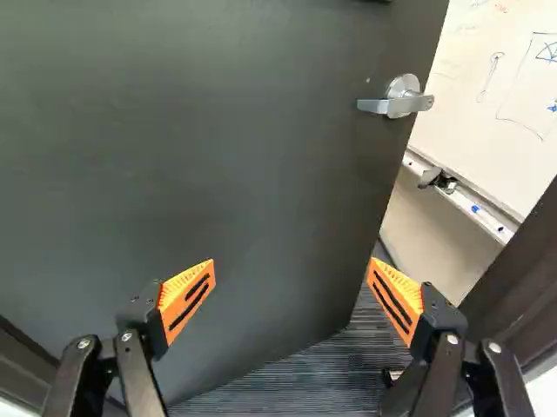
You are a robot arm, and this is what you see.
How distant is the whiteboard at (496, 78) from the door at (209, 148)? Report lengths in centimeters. My estimate is 90 cm.
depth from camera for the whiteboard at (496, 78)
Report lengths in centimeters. 62 cm from the camera.
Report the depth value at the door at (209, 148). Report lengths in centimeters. Around 35 cm.
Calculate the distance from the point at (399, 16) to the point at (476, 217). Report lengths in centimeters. About 63 cm.
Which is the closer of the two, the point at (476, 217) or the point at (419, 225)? That's the point at (476, 217).
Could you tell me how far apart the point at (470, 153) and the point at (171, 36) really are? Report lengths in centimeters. About 95 cm, straight-line.
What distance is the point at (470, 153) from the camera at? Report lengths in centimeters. 74 cm from the camera.
